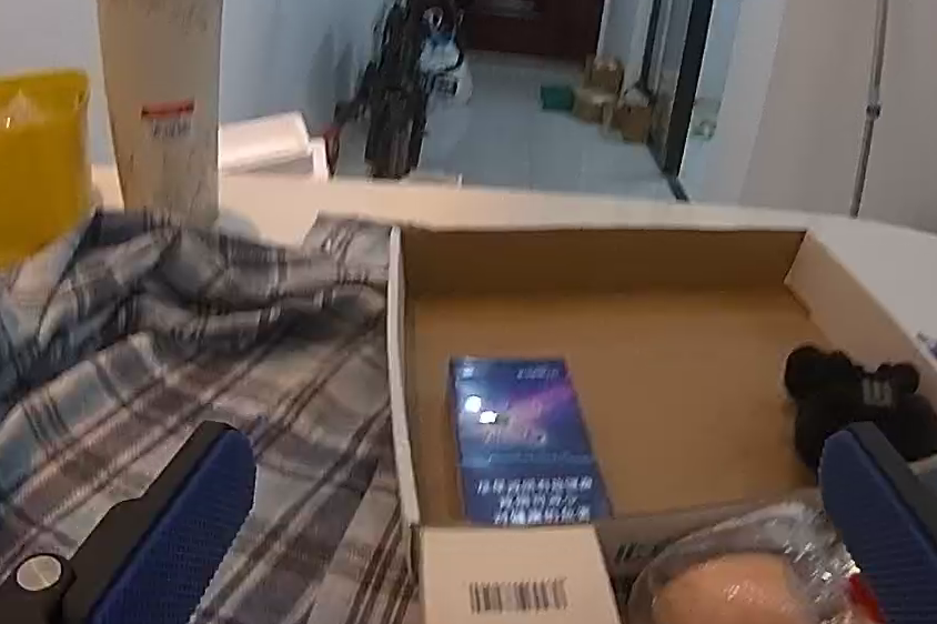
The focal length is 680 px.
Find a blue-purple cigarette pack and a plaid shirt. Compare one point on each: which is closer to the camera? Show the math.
Blue-purple cigarette pack: at (530, 470), depth ≈ 23.1 cm
Plaid shirt: at (86, 350), depth ≈ 25.9 cm
Depths: 23.1 < 25.9
Closer: blue-purple cigarette pack
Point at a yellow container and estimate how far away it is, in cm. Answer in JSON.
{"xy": [18, 134], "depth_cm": 30.7}
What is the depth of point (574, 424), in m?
0.257
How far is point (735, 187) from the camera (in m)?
1.677
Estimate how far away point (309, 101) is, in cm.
226.4
